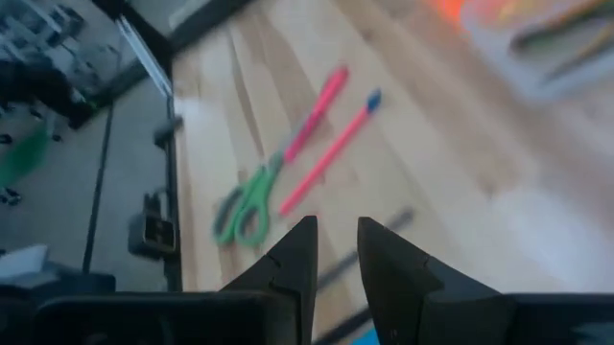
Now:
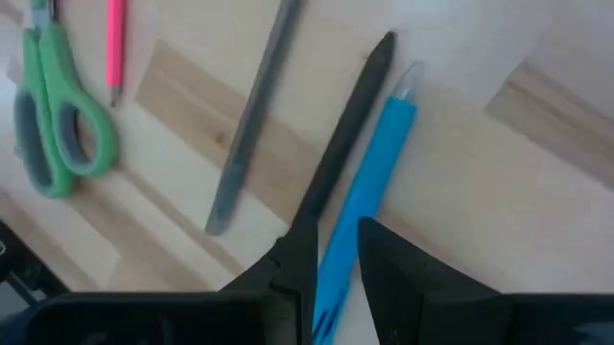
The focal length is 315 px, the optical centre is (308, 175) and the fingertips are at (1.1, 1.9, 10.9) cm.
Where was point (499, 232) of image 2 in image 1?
out of view
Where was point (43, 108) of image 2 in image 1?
[243, 201]
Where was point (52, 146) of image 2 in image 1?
[234, 219]
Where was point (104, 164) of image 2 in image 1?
[251, 243]
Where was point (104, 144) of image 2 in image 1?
[257, 234]
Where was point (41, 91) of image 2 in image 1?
[248, 193]
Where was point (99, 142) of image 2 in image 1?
[256, 231]
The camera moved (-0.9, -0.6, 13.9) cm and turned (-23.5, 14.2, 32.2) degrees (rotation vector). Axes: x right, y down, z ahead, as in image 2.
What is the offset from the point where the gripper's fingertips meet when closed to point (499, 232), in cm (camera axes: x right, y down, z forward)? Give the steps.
In image 1: out of view, so can't triangulate
Estimated depth ≈ 12.7 cm
Right of the camera = (x - centre x) · depth / focal length = (499 - 308) · 12.7 / 315 = 7.7 cm
Down from the camera = (y - centre y) · depth / focal length = (232 - 175) · 12.7 / 315 = 2.3 cm
From the fingertips = (right, down, depth) - fingertips = (7.7, 2.3, 12.7) - (1.1, 1.9, 10.9) = (6.6, 0.4, 1.8) cm
If I closed now, would that point be between the fingertips? no
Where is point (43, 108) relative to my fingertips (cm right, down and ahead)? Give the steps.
In image 1: (243, 201)
Lens distortion: small
Without the rotation = (243, 201) rotated by (23.5, -14.2, -32.2) degrees = (145, 130)
Disparity in x = 145 - 43 = 102 px
Pixels from centre = 145 - 308 = -163 px
Depth = (focal length · move right - pixels from centre · move ahead) / disparity = (315 · (-0.9) - (-163) · 13.9) / 102 = (-283.5 - (-2265.7)) / 102 = 1982.2 / 102 = 19.4 cm
Right of the camera ≈ -16.6 cm
Down from the camera ≈ -4.2 cm
From the fingertips = (right, down, depth) - fingertips = (-16.6, -4.2, 19.4) - (1.1, 1.9, 10.9) = (-17.7, -6.1, 8.5) cm
If I closed now, would that point be between the fingertips? no
